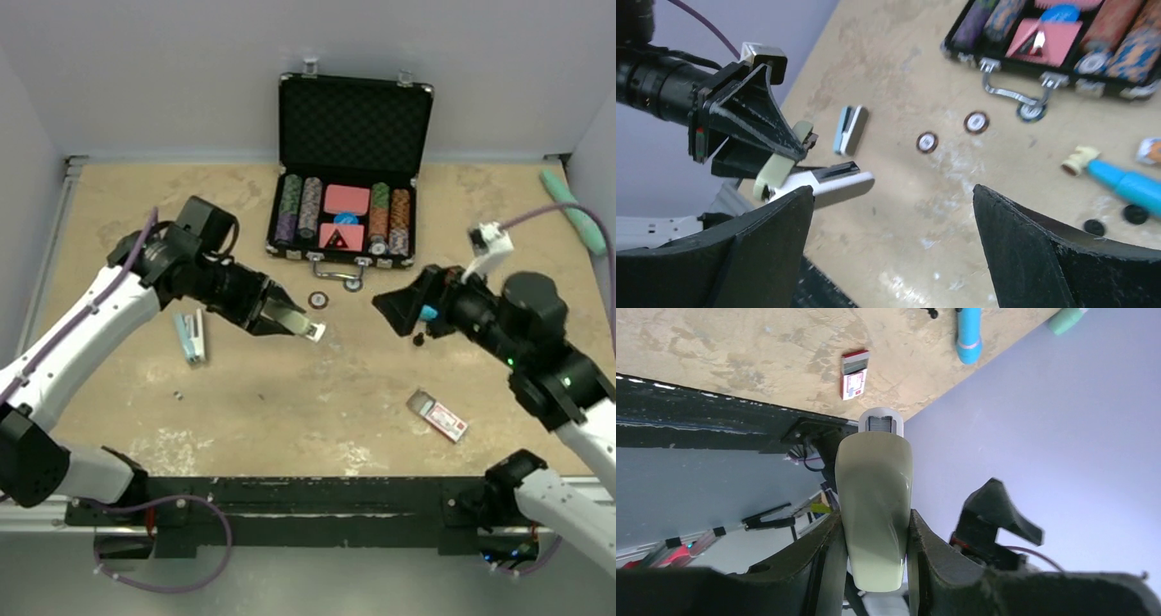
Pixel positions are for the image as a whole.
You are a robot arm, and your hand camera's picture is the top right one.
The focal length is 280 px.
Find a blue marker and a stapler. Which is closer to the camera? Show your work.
Blue marker: at (1131, 182), depth ≈ 28.7 cm
Stapler: at (828, 184), depth ≈ 24.2 cm
Depths: 24.2 < 28.7
Answer: stapler
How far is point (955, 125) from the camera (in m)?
0.454
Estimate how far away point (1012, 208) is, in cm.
10.6
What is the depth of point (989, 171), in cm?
40.0
